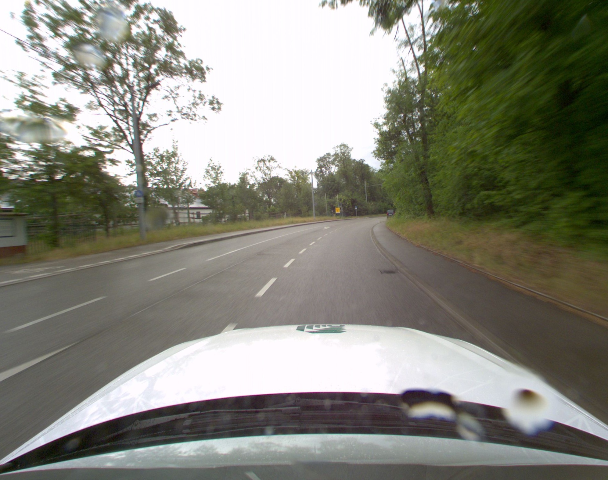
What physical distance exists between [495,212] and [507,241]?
2766mm

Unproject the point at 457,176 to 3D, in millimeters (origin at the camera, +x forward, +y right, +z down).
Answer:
(9990, 5419, -2203)

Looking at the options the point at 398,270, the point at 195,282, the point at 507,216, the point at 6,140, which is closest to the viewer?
the point at 195,282

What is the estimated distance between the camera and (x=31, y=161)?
40.1 ft

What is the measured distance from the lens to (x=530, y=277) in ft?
16.0

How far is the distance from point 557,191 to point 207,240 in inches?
591

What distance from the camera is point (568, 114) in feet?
14.1

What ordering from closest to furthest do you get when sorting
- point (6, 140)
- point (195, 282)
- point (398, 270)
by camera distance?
point (195, 282)
point (398, 270)
point (6, 140)

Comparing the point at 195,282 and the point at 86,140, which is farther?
the point at 86,140

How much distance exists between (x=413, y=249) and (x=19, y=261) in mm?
14918

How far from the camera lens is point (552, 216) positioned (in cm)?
587

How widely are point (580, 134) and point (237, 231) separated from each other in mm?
22530

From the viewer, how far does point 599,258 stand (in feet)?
14.4

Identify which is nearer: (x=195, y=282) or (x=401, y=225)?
(x=195, y=282)

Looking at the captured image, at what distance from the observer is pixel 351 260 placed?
9639 millimetres

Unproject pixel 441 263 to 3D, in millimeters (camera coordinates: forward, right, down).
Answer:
(7394, 3480, 584)

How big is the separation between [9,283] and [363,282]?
26.1 feet

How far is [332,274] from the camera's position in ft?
24.2

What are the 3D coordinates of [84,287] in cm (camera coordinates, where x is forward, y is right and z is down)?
(660, -462, 96)

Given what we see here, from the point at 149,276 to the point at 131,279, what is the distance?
36 cm

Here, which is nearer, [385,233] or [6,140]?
[6,140]

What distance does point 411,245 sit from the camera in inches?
456

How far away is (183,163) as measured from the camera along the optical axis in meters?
28.4
